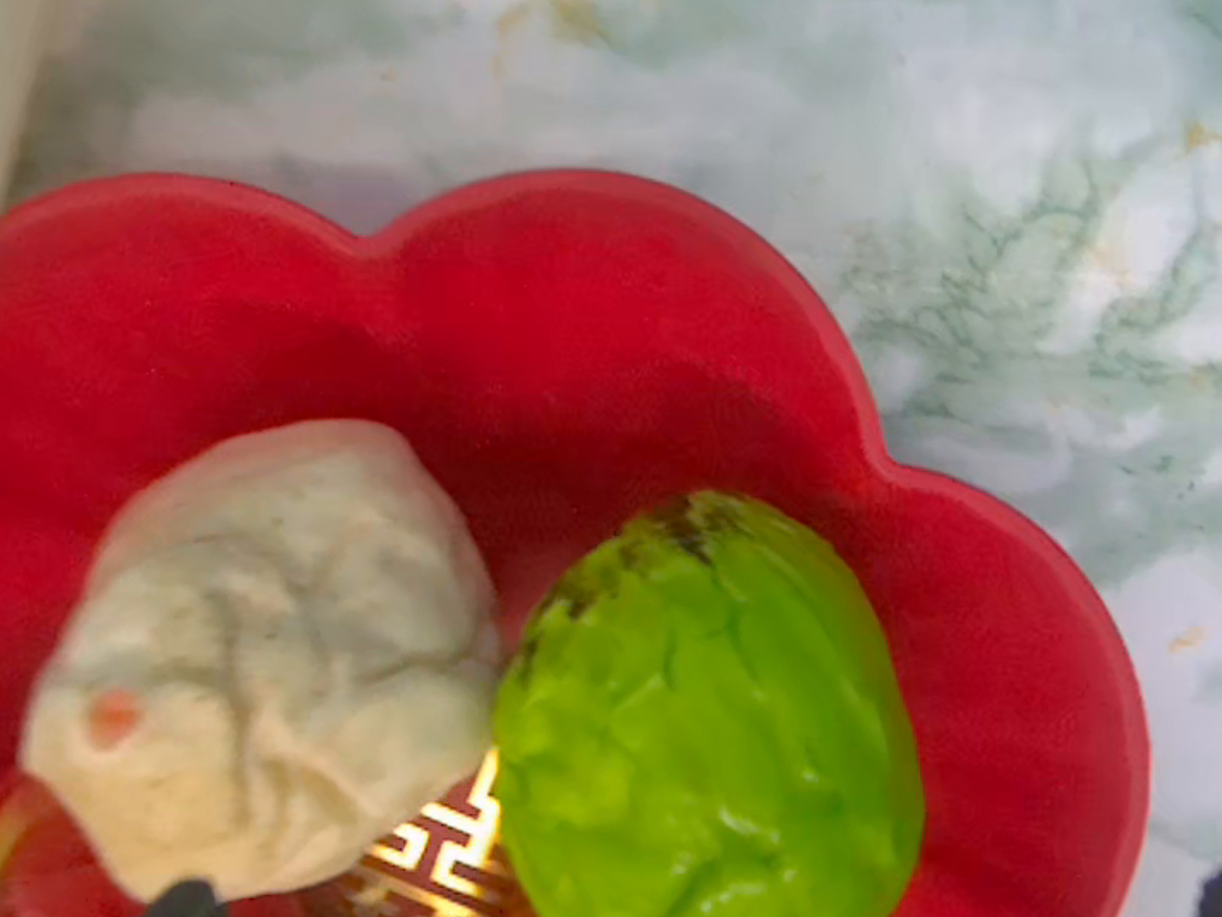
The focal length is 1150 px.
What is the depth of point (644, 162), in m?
0.222
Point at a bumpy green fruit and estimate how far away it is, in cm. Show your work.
Location: (709, 765)
Endpoints: (498, 796), (909, 724)
Span in the image = √((909 − 498)² + (796 − 724)²) = 417 px
True span ≈ 6.0 cm
Depth = focal length × true span / span in the image = 1150 × 6.0 / 417 = 16.5 cm
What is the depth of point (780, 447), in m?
0.191
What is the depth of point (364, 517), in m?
0.170
